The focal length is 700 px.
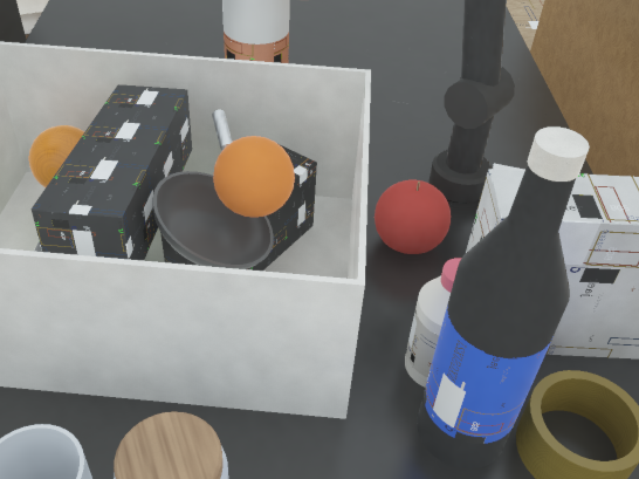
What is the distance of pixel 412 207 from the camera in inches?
27.91

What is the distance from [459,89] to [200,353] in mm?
395

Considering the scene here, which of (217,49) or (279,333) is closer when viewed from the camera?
(279,333)

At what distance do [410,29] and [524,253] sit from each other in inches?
31.31

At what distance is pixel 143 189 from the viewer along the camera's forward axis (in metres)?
0.57

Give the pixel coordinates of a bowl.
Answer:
(208,224)

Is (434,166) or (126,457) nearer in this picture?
(126,457)

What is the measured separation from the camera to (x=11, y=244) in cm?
73.4

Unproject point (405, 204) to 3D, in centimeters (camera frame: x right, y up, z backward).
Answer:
(8.8, 3.6, -71.2)

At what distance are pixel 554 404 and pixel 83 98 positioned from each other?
22.23 inches

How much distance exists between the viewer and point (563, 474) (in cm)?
54.7

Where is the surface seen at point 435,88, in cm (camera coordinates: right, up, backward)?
(16.9, 22.0, -101.5)

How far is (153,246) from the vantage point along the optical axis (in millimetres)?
743

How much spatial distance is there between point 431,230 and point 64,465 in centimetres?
40.3

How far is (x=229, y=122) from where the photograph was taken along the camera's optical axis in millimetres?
756

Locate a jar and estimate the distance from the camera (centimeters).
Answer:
(172,470), 42.0 centimeters

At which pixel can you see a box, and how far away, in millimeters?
[116, 176], 569 millimeters

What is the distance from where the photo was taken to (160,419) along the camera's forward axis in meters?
0.44

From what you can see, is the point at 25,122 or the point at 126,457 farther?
the point at 25,122

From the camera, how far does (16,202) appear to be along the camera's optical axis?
30.84 inches
